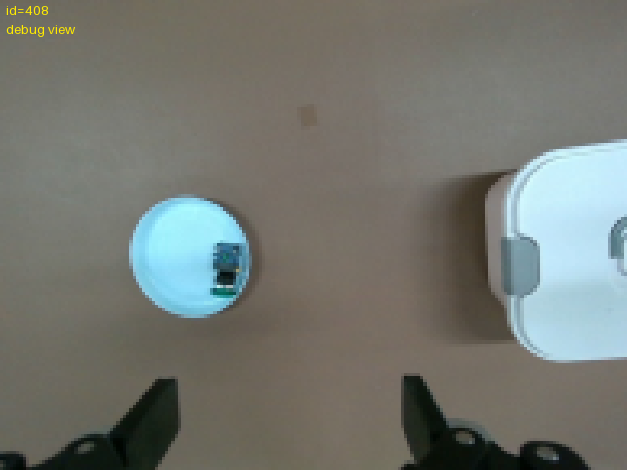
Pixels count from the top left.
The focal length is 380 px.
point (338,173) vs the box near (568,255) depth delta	15.0 cm.
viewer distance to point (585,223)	40.1 cm.
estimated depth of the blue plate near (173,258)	58.9 cm.
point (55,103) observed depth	56.8 cm.
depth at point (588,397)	57.9 cm.
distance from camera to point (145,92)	55.7 cm.
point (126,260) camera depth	59.7 cm.
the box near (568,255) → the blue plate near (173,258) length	52.8 cm.
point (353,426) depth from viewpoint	61.3 cm.
